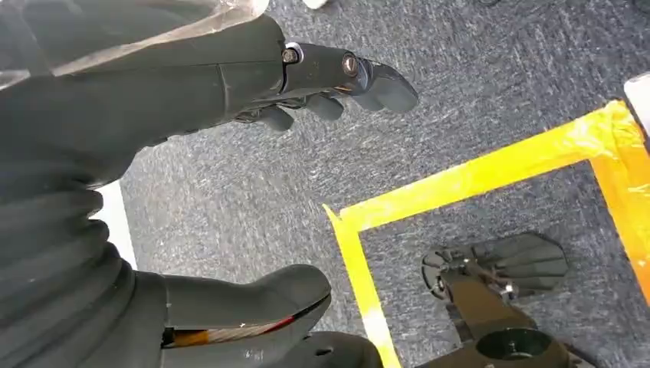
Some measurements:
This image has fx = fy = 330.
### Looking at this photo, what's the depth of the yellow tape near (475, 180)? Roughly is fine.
Roughly 58 centimetres from the viewpoint.

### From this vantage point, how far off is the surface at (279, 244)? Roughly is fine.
Its depth is about 89 centimetres.

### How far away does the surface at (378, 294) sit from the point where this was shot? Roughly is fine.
Roughly 72 centimetres.

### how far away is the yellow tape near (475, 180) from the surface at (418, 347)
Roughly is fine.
approx 37 centimetres

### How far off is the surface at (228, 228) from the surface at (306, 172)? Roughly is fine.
About 36 centimetres.

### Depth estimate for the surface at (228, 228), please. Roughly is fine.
Around 101 centimetres.

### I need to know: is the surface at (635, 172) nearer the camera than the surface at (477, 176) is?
Yes

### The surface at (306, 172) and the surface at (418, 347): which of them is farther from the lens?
the surface at (306, 172)

